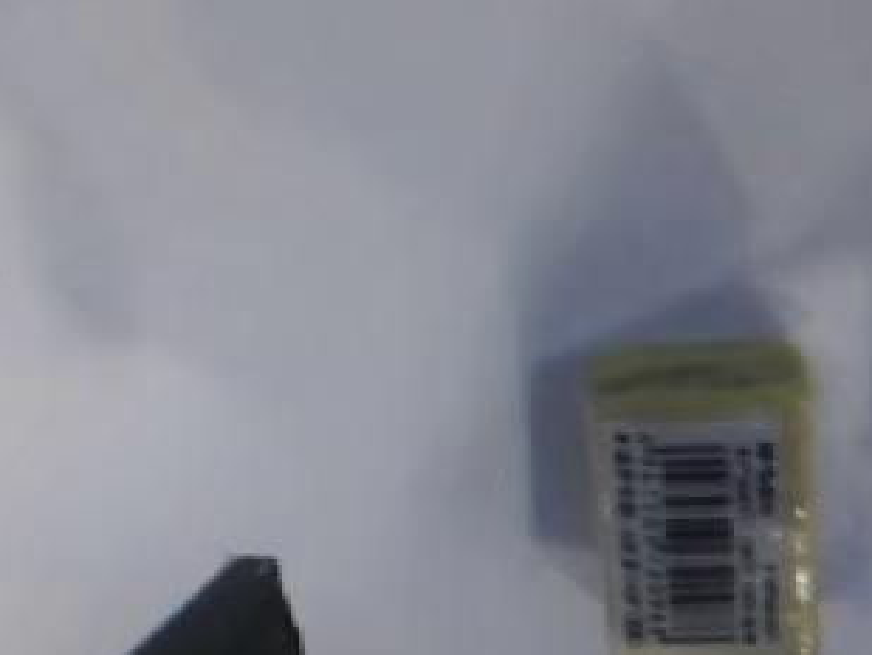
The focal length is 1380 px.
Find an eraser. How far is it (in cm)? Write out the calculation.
Pixel: (701, 503)
Opposite edges: (596, 509), (816, 503)
Size in the image = √((816 − 596)² + (509 − 503)²) = 220 px
Physical size ≈ 2.2 cm
Distance = focal length × physical size / size in the image = 1380 × 2.2 / 220 = 13.8 cm
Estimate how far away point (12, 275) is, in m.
0.143
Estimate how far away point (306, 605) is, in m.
0.155
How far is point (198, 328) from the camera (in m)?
0.144
